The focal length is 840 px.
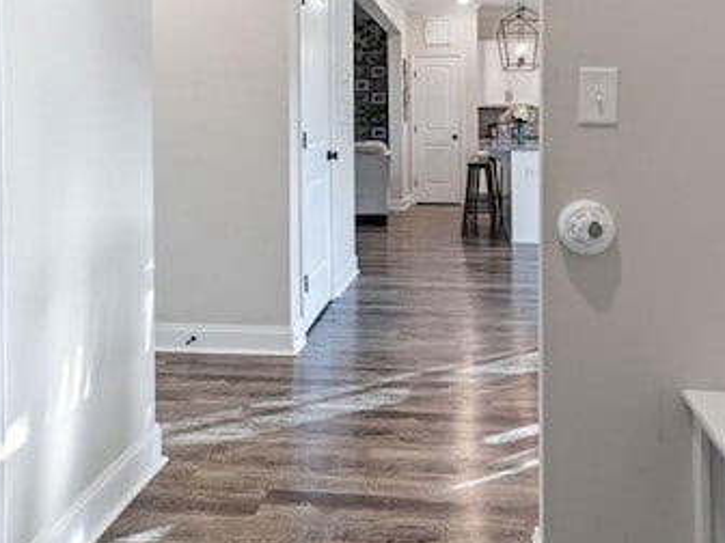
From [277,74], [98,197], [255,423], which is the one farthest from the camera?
[277,74]

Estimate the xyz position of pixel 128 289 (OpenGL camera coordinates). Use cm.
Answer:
(-70, -5, -250)

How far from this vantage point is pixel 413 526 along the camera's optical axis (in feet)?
7.62

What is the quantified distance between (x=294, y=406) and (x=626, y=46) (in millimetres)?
2038

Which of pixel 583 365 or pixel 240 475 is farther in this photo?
pixel 240 475

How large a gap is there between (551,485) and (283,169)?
2.42 metres

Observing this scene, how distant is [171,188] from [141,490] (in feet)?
6.07

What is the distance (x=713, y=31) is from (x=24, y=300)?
157 centimetres

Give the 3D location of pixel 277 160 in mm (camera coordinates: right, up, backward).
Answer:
(-405, 529, -3951)

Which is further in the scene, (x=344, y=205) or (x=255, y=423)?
(x=344, y=205)

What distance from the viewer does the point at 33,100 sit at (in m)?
1.85

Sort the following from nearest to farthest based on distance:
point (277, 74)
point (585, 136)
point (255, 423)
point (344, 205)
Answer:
point (585, 136)
point (255, 423)
point (277, 74)
point (344, 205)

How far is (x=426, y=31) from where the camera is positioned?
11.2 meters

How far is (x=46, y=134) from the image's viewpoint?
6.30 ft

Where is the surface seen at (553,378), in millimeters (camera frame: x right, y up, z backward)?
(408, -226, -1837)

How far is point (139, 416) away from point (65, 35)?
3.89ft

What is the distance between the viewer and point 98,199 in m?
2.26

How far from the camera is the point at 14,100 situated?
176 centimetres

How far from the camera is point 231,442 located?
2.92 m

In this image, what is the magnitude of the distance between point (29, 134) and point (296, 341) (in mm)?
2398

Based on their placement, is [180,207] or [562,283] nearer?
[562,283]

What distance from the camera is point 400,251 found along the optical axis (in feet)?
24.2

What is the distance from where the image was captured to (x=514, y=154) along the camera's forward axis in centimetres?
744
